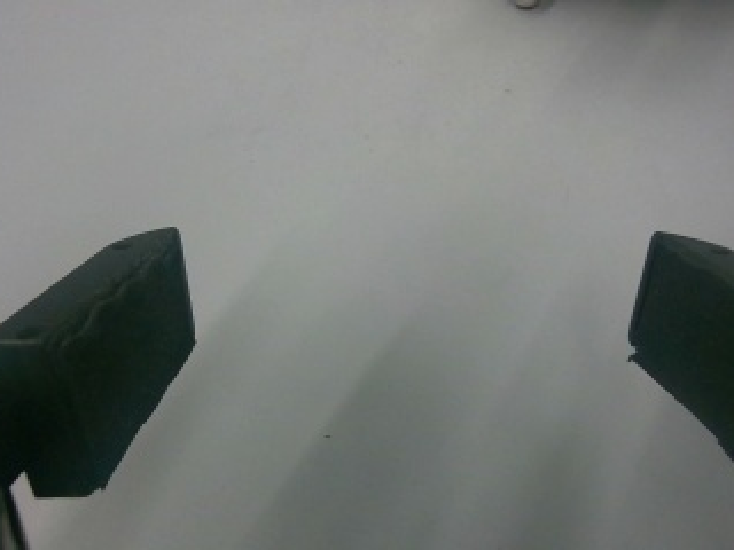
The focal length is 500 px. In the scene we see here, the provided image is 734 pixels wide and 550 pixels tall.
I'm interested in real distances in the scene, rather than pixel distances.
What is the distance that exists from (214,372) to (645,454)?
11.0cm

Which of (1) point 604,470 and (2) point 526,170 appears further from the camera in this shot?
(2) point 526,170

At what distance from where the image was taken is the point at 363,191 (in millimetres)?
165

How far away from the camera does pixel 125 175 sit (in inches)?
7.40

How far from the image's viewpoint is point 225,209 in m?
0.170

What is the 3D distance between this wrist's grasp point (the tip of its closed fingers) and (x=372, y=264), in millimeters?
42

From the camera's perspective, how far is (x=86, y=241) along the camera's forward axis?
174 mm

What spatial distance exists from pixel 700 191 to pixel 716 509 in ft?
0.290

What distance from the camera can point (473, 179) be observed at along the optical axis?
15.9 cm

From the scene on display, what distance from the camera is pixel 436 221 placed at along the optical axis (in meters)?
0.154

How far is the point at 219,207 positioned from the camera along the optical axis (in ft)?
0.563

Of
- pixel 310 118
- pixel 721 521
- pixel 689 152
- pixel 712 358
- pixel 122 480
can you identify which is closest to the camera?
pixel 712 358

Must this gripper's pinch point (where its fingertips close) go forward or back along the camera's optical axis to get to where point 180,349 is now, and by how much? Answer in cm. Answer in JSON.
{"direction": "back", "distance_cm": 1.9}

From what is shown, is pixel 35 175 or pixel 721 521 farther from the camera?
pixel 35 175

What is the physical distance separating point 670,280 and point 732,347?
0.015m

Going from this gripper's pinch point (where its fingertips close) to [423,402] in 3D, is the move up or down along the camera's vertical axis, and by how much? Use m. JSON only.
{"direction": "down", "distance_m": 0.037}

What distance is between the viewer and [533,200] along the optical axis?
0.152 m

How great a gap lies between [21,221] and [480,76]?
17.8 centimetres

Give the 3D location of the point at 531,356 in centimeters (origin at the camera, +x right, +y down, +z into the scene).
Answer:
(4.2, 2.1, 12.7)

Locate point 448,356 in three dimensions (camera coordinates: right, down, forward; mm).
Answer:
(21, 21, 130)

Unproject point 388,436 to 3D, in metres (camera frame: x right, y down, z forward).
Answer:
(0.005, 0.040, 0.122)

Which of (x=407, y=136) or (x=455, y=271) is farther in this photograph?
(x=407, y=136)

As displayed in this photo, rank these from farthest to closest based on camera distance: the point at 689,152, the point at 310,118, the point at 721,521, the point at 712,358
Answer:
the point at 310,118, the point at 689,152, the point at 721,521, the point at 712,358

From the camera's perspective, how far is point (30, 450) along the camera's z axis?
64 mm

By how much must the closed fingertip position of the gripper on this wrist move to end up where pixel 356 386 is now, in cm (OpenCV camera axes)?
(-1.0, 3.4, 2.3)

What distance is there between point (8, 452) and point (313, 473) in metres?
0.072

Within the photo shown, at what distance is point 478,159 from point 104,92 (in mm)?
166
